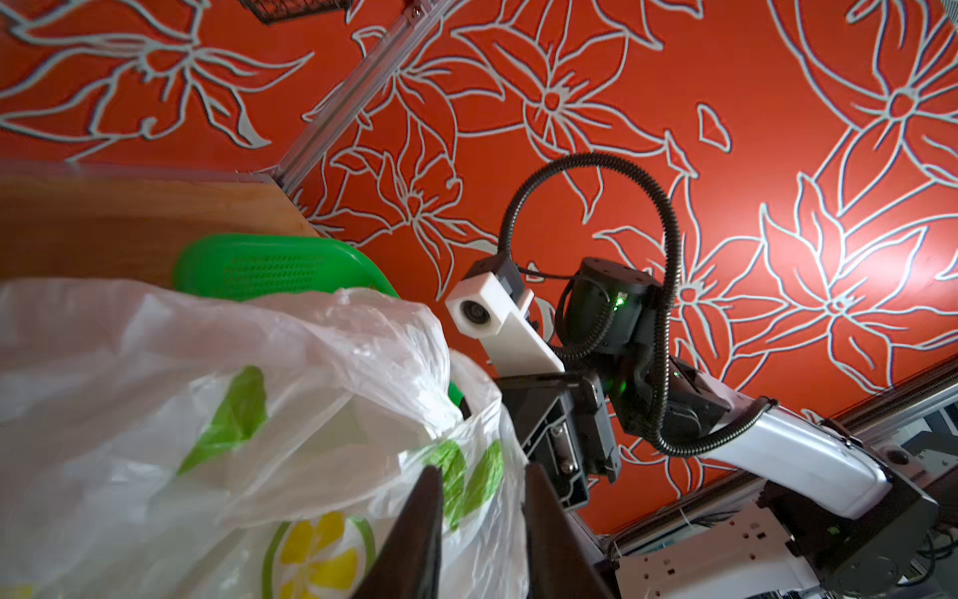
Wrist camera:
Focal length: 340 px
Quick one: lateral offset from the jaws to the green tray at pixel <234, 267>?
24.6 cm left
How far does the green tray at pixel <234, 267> lie from the point of view of this shot?
33.0 cm
